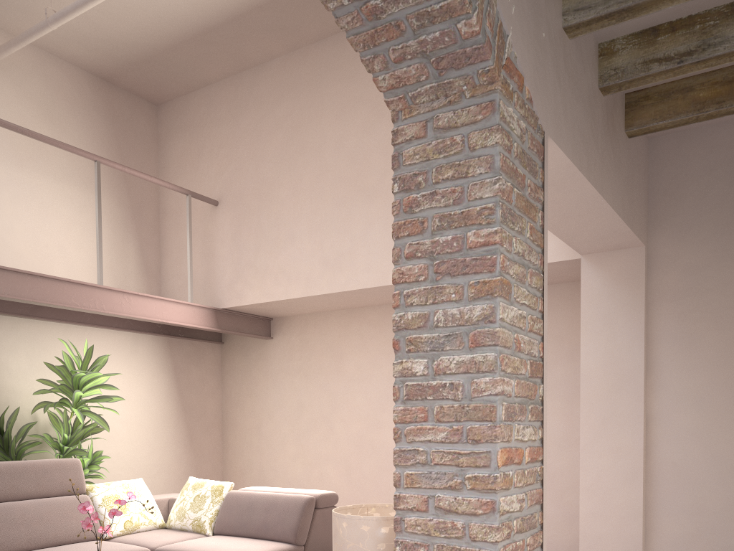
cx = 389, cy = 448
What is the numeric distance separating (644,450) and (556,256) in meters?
1.39

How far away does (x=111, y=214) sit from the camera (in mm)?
5892

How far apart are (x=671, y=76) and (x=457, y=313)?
5.74ft

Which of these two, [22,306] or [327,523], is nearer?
[327,523]

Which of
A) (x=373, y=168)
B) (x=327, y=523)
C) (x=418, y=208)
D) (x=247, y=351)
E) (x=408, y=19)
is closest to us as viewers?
(x=408, y=19)

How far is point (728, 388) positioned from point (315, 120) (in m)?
3.78

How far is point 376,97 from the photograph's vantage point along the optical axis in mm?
4966

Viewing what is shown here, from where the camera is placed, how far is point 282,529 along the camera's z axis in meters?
4.35

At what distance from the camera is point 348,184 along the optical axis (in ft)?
16.9

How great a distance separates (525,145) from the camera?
2228 mm

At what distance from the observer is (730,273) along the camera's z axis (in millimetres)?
3744

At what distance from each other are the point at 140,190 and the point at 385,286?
112 inches

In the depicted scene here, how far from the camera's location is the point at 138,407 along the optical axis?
6.05m

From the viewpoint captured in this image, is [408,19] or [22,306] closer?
[408,19]

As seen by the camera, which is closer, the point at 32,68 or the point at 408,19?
the point at 408,19

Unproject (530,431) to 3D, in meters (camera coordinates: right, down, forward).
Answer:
(0.50, -0.06, 2.29)

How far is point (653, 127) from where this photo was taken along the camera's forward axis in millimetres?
3363

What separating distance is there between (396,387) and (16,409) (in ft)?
12.4

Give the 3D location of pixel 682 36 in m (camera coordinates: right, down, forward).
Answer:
(1.25, -1.76, 2.77)

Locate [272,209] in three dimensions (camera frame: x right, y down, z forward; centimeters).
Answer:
(-100, -205, 556)

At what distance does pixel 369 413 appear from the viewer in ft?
19.5

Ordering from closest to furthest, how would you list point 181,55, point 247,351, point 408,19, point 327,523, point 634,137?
point 408,19 → point 634,137 → point 327,523 → point 181,55 → point 247,351

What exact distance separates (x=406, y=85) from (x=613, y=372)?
245 cm
